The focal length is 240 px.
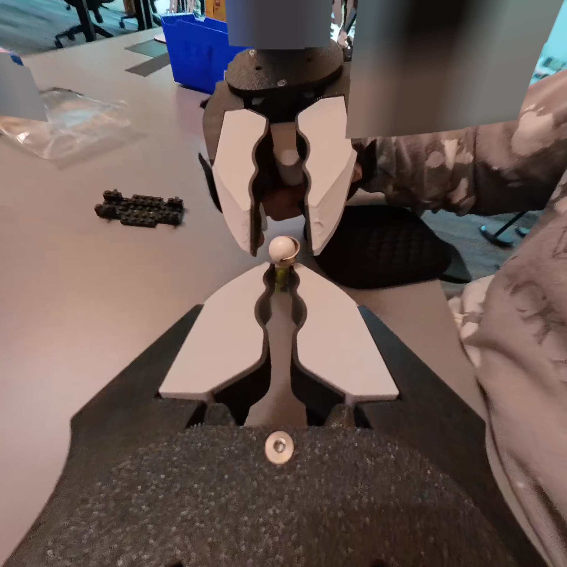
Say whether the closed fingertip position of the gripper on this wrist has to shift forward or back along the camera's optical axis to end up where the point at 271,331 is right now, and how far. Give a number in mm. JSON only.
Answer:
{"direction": "forward", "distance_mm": 67}

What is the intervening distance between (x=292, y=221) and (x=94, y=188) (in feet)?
0.772

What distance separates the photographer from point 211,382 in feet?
0.214

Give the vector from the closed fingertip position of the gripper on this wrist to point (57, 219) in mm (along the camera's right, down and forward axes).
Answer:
(-225, -54, 94)

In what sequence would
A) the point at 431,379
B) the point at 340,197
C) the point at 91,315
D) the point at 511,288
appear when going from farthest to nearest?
the point at 511,288
the point at 91,315
the point at 340,197
the point at 431,379

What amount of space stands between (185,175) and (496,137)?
37.6 cm

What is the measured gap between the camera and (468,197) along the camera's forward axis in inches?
12.30

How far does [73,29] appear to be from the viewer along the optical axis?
238.6 centimetres

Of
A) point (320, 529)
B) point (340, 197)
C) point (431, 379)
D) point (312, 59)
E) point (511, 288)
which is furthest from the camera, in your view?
point (511, 288)

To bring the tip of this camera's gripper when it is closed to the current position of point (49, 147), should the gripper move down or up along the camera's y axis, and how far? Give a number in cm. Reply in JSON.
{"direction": "up", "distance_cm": 16.4}

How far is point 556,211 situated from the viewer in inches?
8.46

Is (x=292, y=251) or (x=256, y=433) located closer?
(x=256, y=433)

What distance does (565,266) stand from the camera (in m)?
0.181

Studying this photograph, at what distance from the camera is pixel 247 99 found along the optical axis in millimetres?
148

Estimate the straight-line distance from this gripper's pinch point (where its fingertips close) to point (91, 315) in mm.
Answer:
161

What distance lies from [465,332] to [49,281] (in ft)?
1.267

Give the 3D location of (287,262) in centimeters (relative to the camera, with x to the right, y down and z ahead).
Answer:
(0.2, -1.0, 11.9)

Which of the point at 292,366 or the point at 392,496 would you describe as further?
the point at 292,366

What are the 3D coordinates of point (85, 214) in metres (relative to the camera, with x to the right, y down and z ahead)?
(-0.207, -0.072, 0.250)

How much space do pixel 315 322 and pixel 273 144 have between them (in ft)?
0.428

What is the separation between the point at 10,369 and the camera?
15.7 centimetres

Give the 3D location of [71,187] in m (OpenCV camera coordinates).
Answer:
(-0.241, -0.109, 0.269)

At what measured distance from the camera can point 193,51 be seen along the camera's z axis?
0.490 m

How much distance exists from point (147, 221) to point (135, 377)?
0.769ft

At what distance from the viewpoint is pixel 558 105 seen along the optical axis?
0.740 feet

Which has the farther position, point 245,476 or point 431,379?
point 431,379

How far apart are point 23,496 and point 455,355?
0.325 meters
